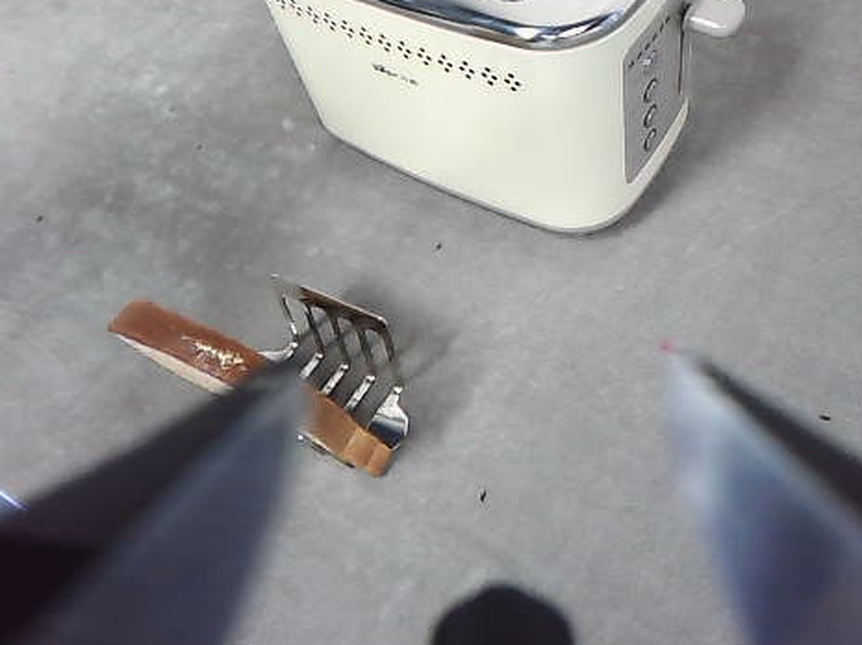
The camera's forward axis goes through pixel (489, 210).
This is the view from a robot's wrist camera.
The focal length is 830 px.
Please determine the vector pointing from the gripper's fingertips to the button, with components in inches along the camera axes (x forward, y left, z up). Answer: (12.3, -4.6, 5.2)
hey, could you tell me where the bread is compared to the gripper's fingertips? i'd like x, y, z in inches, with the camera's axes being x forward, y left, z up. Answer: (9.4, 5.2, -1.1)
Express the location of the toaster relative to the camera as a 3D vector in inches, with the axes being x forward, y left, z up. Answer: (17.3, 0.3, 2.2)
